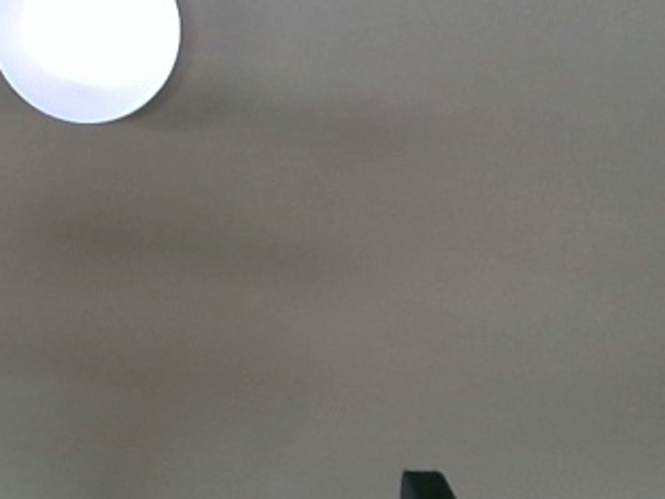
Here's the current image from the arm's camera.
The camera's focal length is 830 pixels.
Operator: Range to the point at (566, 287)? Roughly is fine.
Robot: 664 millimetres
Operator: How far away does the point at (500, 417) sit from the point where this was shot? Roughly is fine.
Robot: 704 millimetres
Operator: What depth does the camera see the point at (406, 330) at? Roughly is fine.
Robot: 660 millimetres
Operator: Distance of the point at (498, 404) from camera < 300 millimetres? (Y/N)
Robot: N
Operator: distance from camera to the point at (527, 130)? Roughly is fine.
Robot: 609 millimetres
Operator: Checking: how far is the point at (175, 7) from my camera right now? Roughly is fine.
Robot: 524 millimetres
